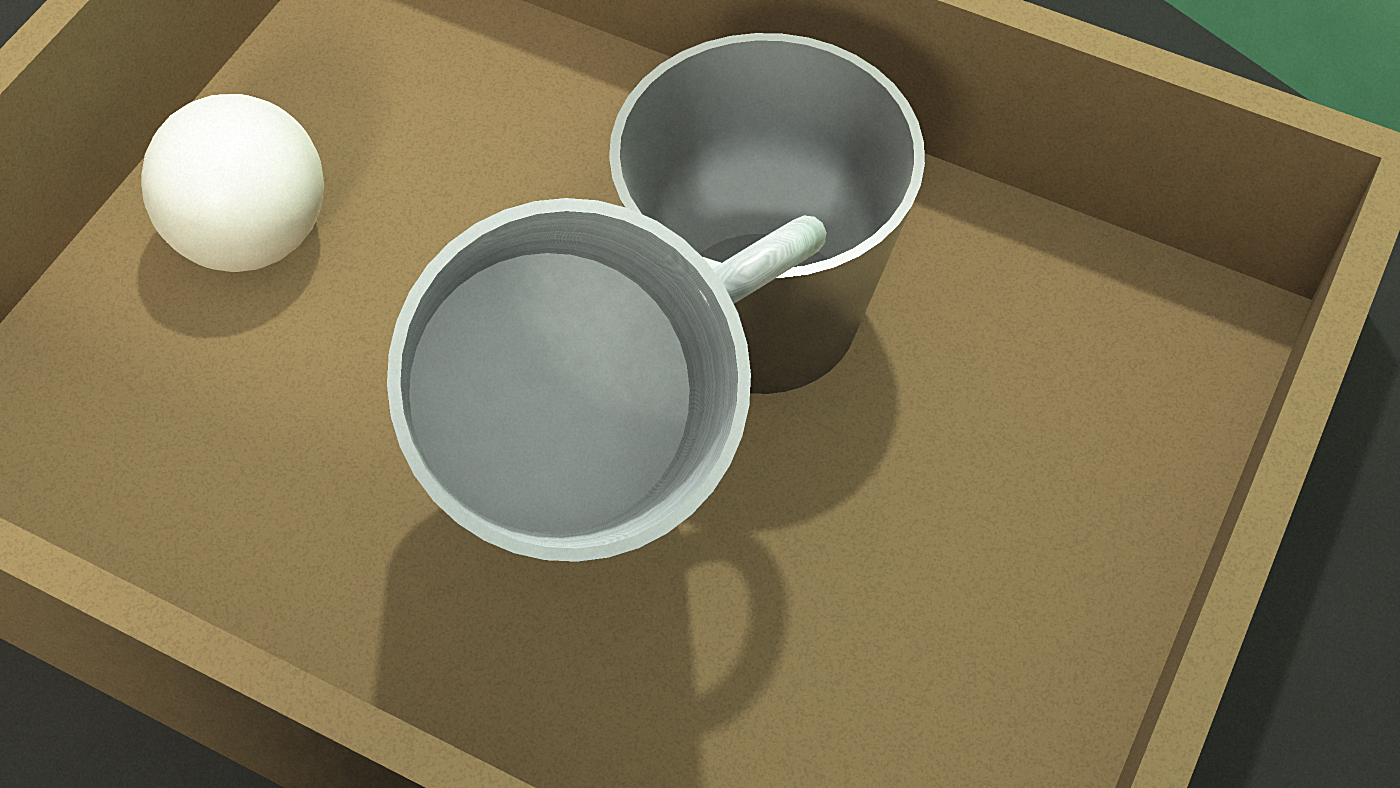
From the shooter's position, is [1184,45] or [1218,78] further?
[1184,45]

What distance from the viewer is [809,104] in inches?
21.51

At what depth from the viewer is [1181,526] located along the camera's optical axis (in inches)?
21.10

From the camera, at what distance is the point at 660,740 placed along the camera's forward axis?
1.645ft

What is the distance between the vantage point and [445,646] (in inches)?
20.36

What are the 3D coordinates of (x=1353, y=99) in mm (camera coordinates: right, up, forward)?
(392, 177, 1069)

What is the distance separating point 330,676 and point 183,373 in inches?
4.69

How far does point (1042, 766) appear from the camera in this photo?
19.55 inches

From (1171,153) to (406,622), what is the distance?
0.276 metres

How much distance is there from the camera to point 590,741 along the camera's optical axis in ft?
1.645

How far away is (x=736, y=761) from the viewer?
498 millimetres

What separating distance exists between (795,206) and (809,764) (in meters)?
0.183

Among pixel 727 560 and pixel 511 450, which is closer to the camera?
pixel 511 450

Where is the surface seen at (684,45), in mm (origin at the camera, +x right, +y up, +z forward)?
(-5, 123, 629)

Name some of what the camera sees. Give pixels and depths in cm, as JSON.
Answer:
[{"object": "mug", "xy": [577, 374], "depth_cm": 49.4}]

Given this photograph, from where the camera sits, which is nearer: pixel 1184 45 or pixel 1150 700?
pixel 1150 700

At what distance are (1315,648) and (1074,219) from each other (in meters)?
0.164

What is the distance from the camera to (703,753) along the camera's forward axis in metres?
0.499
